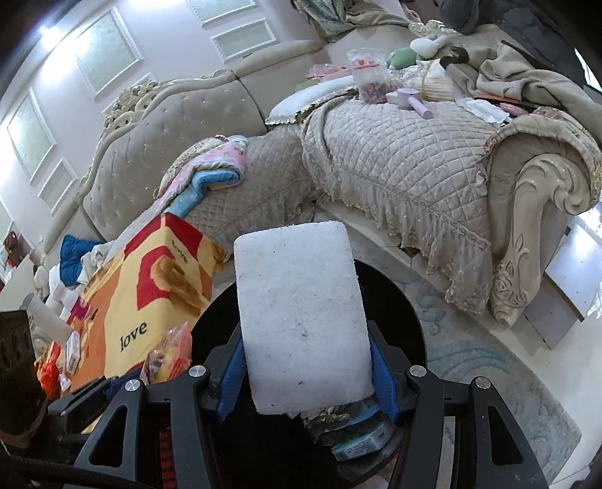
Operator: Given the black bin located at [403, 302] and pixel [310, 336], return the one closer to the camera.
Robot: Pixel [310, 336] is closer.
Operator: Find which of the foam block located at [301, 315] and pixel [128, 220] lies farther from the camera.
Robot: Pixel [128, 220], it's more distant.
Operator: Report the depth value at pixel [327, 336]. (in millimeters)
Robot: About 96 mm.
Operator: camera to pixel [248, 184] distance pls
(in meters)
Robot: It's roughly 0.966 m from the lens.
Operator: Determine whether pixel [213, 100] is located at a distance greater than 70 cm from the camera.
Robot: yes
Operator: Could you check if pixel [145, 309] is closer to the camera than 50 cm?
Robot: yes
